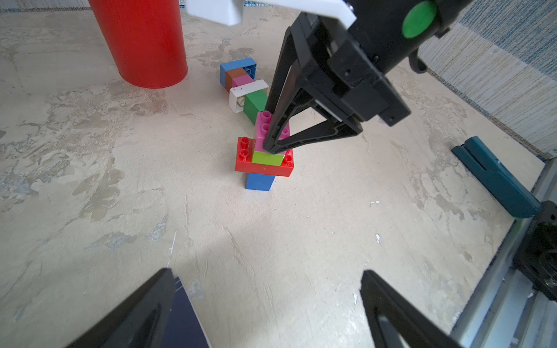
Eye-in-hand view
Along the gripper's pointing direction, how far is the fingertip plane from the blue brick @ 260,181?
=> 5.6 in
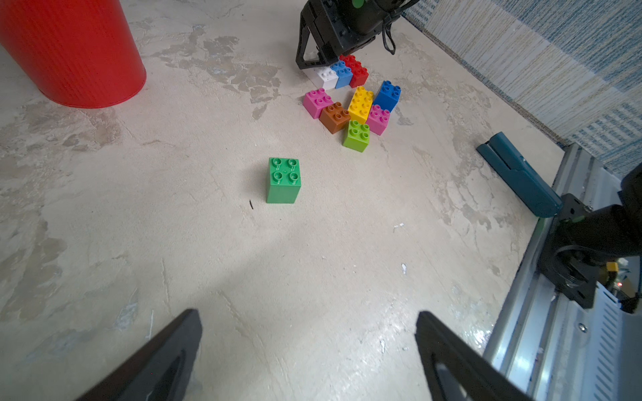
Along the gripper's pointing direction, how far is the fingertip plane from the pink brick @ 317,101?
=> 10.9 in
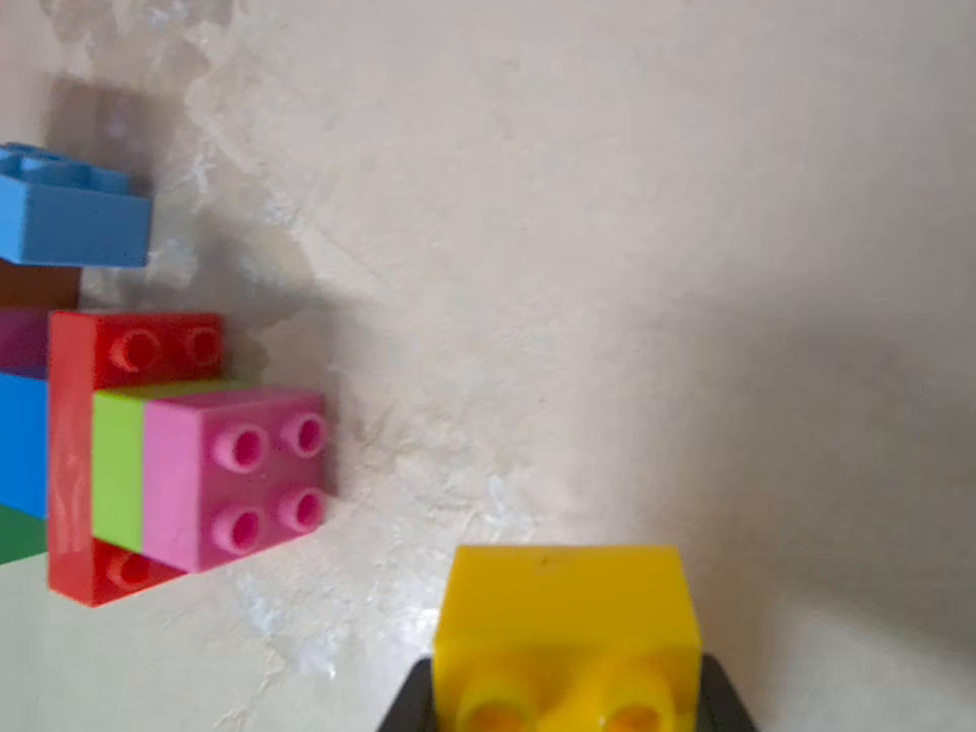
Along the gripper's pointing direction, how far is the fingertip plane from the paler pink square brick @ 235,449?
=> 2.2 in
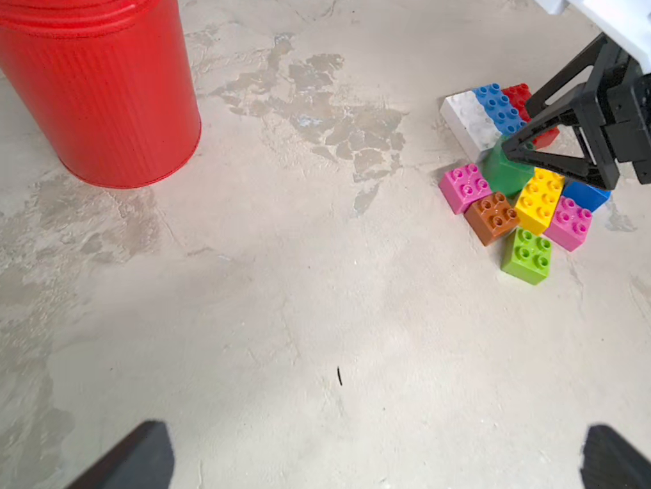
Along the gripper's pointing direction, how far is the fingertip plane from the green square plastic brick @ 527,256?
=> 8.8 in
